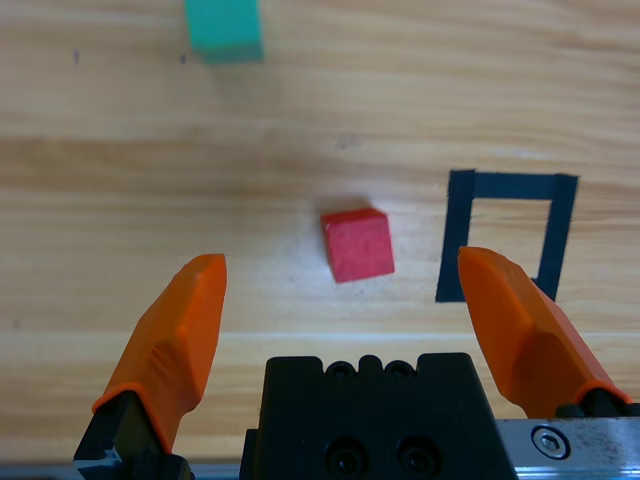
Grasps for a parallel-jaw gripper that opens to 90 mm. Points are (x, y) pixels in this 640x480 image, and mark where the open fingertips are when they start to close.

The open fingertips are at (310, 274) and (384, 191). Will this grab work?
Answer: Yes

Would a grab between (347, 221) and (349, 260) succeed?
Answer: No

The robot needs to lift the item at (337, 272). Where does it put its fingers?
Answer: [[310, 248], [396, 232]]

